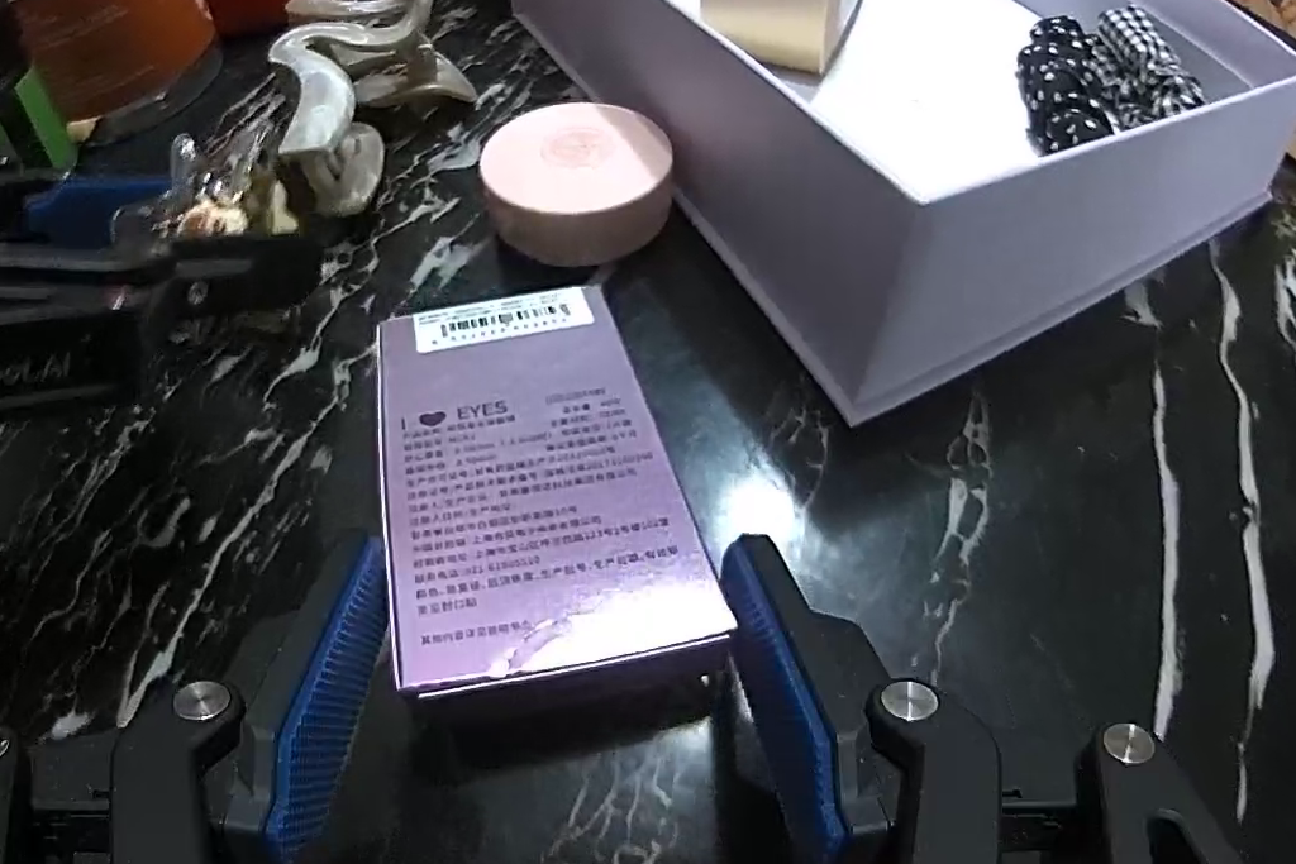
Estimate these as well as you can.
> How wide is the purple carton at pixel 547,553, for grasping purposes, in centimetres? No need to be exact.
Close to 5cm.
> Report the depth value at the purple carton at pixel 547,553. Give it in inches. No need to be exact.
Depth: 5in.
